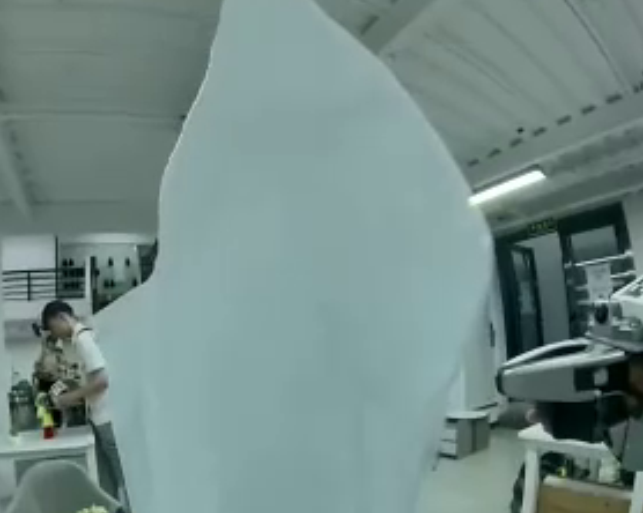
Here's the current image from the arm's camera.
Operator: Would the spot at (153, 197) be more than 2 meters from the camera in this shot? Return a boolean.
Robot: true
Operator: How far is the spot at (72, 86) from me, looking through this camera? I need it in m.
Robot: 1.85 meters
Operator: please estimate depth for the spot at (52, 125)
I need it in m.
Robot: 2.07 meters
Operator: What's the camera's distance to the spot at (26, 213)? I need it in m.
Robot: 2.68 meters
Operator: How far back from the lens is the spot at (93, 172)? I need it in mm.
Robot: 2758 millimeters
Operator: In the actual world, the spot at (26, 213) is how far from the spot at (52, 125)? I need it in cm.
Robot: 121 centimeters
